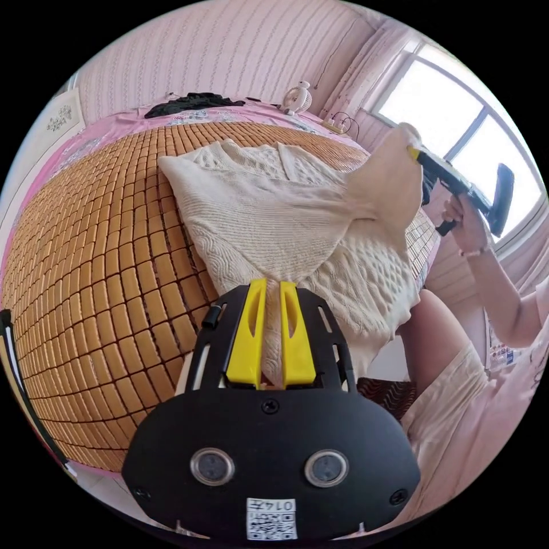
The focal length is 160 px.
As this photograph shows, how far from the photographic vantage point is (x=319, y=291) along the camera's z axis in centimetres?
20.6

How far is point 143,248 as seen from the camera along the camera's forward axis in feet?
0.57

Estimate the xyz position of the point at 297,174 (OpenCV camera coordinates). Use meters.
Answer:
(0.053, -0.266, 0.352)

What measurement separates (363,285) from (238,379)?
0.25 meters

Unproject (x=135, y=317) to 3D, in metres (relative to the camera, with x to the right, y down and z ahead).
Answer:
(-0.165, 0.044, 0.144)

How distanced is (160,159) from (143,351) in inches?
13.65

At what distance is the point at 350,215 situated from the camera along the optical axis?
31.7 cm

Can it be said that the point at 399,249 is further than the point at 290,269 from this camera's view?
Yes

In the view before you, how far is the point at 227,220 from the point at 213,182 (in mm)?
108

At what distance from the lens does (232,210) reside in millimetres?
220

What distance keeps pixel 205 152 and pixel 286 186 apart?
0.21 meters

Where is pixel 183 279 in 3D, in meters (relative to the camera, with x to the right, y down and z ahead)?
(-0.115, 0.000, 0.181)

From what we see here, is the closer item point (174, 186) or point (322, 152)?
point (174, 186)

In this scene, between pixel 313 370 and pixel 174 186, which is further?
pixel 174 186

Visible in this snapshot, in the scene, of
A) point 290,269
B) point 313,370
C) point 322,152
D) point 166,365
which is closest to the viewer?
point 313,370

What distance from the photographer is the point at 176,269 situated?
0.18 metres

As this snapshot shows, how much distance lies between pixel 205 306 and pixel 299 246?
150mm

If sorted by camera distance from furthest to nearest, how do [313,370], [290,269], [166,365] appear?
[290,269] > [166,365] > [313,370]

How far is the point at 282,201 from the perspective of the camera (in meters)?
0.27

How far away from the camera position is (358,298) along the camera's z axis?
0.23 meters

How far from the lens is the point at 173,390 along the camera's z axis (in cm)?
12.9

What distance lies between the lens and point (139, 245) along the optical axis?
6.88 inches

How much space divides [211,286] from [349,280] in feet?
0.65
